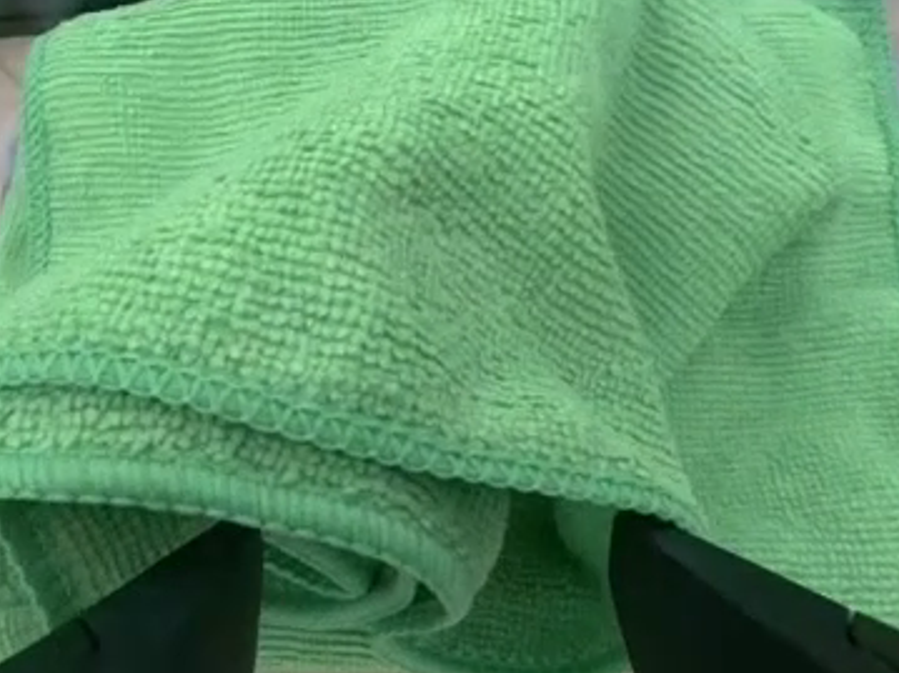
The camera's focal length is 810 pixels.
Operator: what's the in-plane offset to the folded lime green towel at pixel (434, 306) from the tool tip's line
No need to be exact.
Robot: left 0.00 m and up 0.03 m
